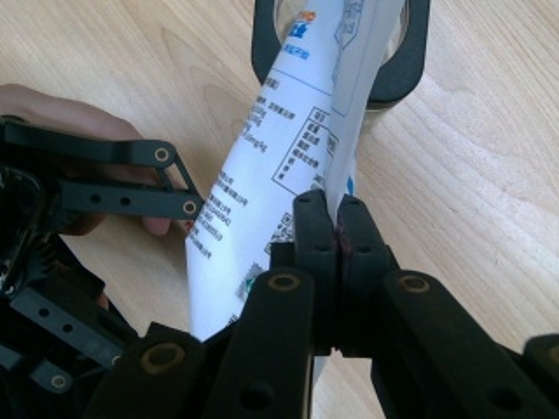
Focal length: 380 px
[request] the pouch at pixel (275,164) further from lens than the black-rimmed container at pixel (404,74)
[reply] no
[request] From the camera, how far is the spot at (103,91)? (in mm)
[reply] 251 millimetres
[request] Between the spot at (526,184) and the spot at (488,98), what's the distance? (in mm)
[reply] 59 millimetres
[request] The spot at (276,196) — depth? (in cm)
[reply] 13.4 centimetres
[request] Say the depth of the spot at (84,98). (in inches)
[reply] 9.9 inches
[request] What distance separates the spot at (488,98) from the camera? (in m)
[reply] 0.231 metres
